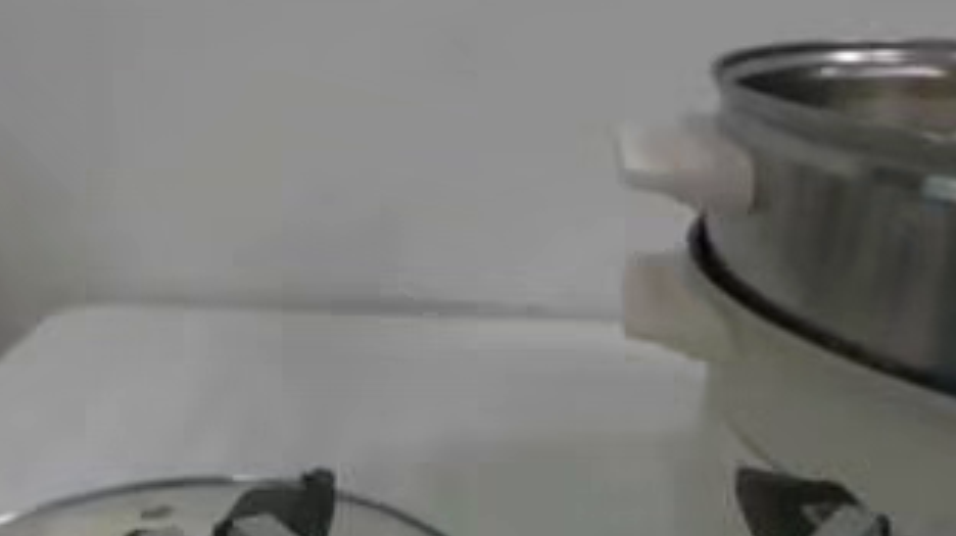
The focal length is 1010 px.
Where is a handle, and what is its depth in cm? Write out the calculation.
Location: (684, 160)
Edges: (620, 163), (752, 163)
Size in the image = 752 − 620 = 132 px
Real size ≈ 4.6 cm
Distance from the camera = focal length × real size / size in the image = 1010 × 4.6 / 132 = 35.2 cm
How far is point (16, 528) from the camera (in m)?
0.46
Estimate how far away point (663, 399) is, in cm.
60.6
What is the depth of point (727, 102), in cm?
36.5
